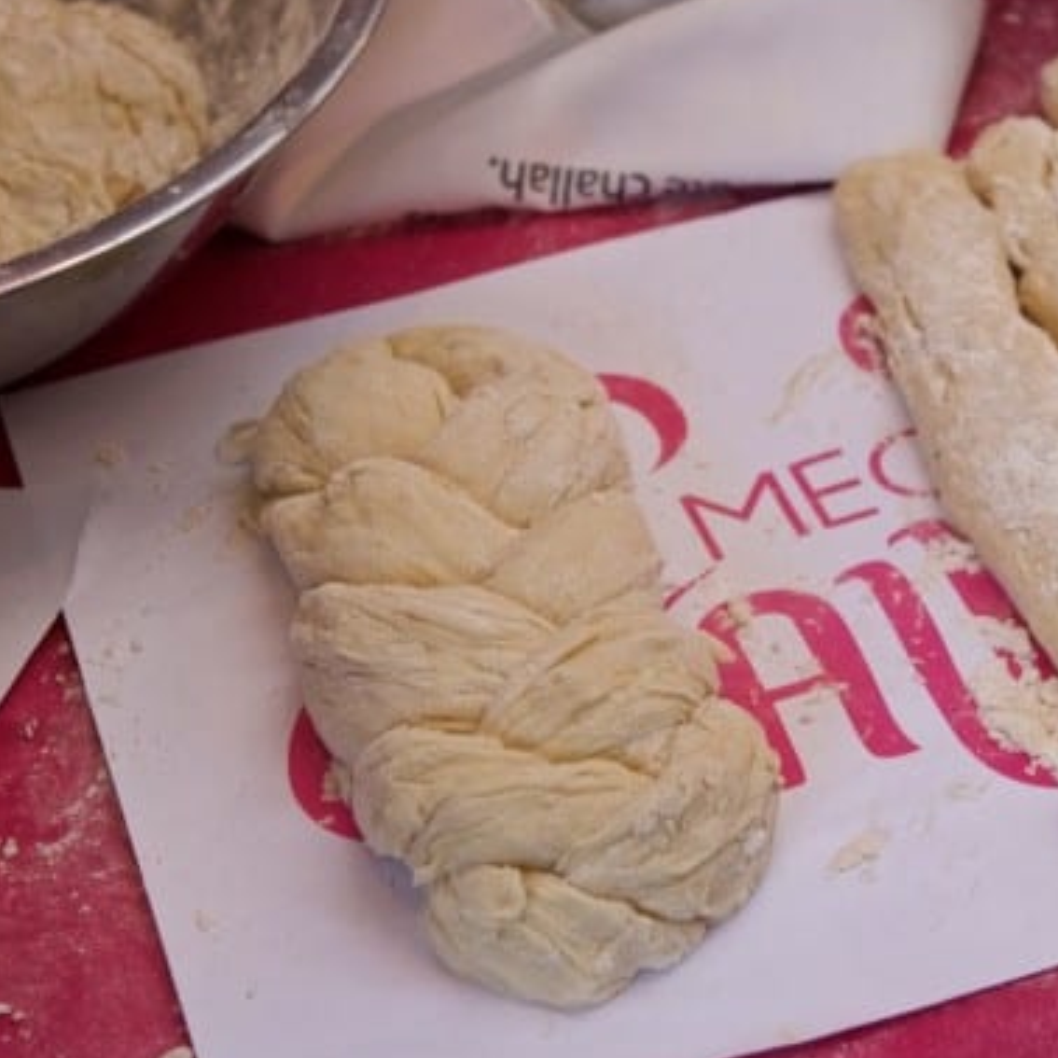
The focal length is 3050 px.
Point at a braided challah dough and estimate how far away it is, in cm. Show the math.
Position in the image: (510, 661)
Edge pixels: (365, 345), (642, 969)
Size in the image = sqrt((642 - 365)^2 + (969 - 345)^2) = 683 px
True size: about 14.9 cm
Depth = focal length * true size / size in the image = 3050 * 14.9 / 683 = 66.5 cm
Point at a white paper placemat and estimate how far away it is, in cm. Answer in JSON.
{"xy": [754, 555], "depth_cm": 73.0}
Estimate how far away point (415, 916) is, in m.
0.66
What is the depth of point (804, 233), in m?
0.82
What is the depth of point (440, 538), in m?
0.69
